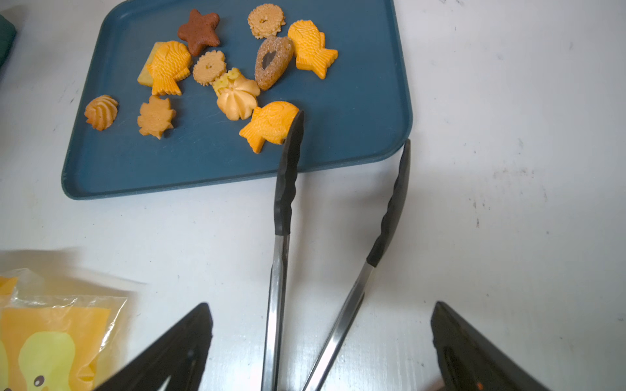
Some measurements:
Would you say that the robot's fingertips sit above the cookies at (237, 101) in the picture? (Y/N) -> N.
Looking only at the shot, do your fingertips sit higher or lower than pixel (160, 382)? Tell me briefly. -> In the shot, the fingertips appear higher than pixel (160, 382).
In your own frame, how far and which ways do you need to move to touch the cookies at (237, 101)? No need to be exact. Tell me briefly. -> Should be 8cm left, 7cm up and 18cm forward.
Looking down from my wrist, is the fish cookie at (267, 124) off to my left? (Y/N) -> Y
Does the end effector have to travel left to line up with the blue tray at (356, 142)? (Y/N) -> N
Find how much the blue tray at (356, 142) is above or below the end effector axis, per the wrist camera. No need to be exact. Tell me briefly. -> You need 4cm up.
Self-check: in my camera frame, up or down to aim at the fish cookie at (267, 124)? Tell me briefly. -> The gripper should go up.
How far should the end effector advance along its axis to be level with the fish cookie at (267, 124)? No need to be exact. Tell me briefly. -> It's 15cm.
